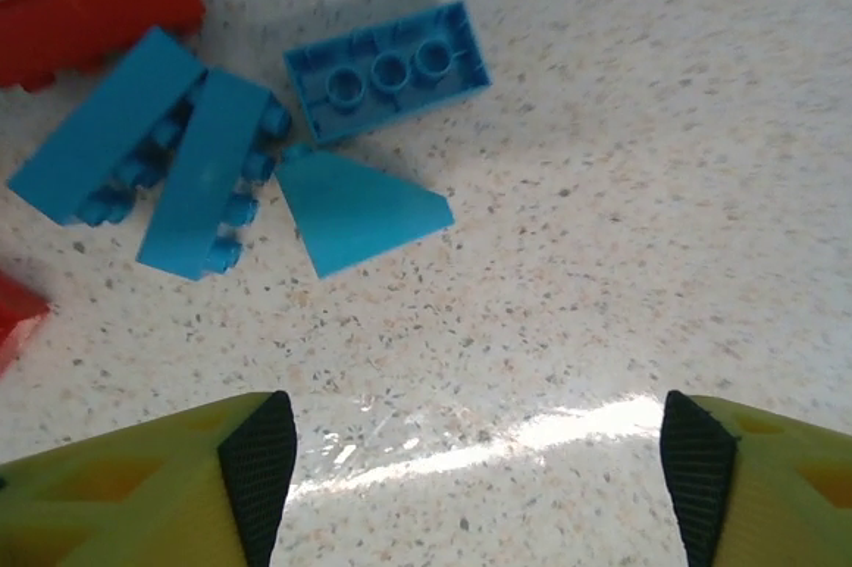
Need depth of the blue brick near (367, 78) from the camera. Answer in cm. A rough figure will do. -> roughly 20 centimetres
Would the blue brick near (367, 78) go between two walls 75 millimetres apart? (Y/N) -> Y
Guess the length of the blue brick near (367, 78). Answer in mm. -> roughly 63 millimetres
